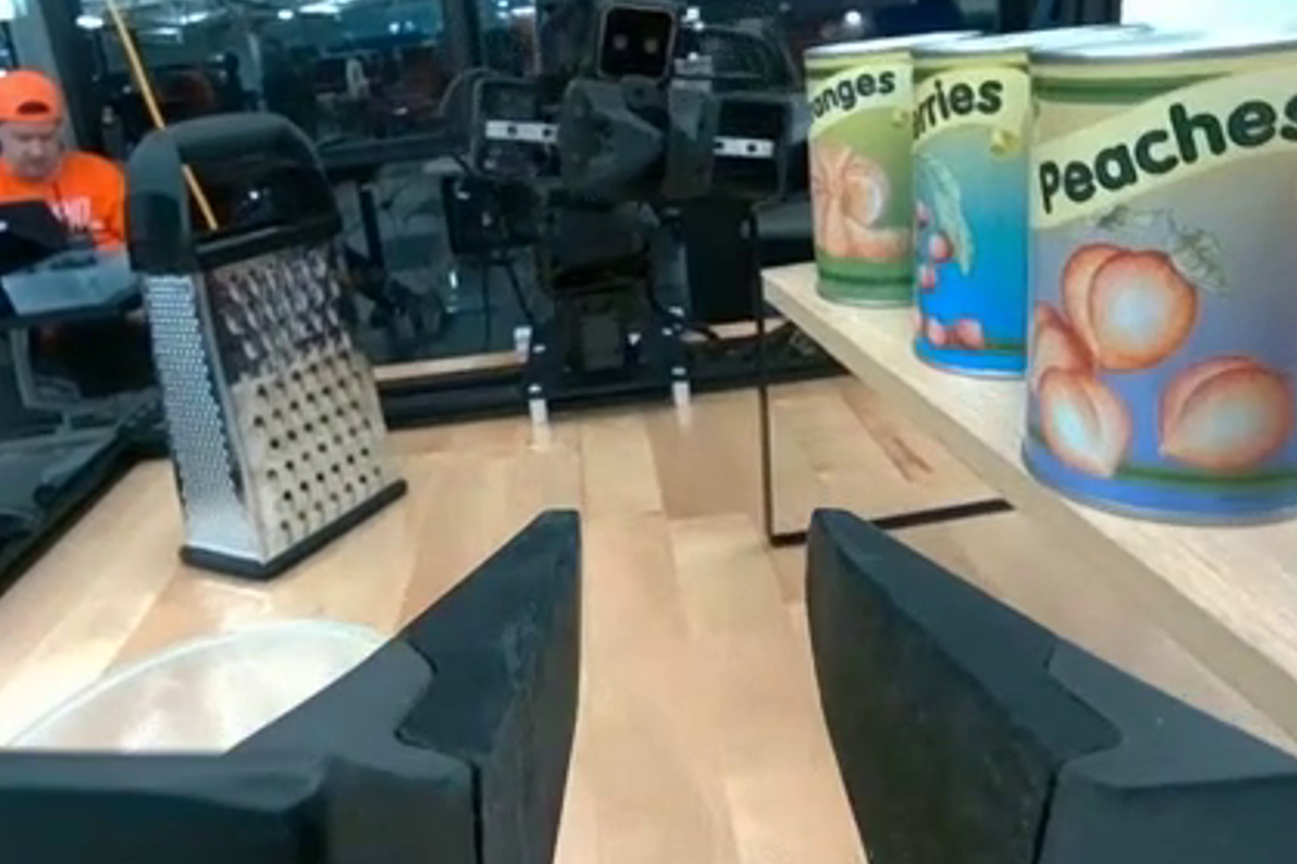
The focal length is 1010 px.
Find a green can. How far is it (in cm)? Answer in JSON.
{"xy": [858, 69], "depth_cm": 37.4}
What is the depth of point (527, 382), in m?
0.752
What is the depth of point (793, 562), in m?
0.504
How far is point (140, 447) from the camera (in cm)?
76.2
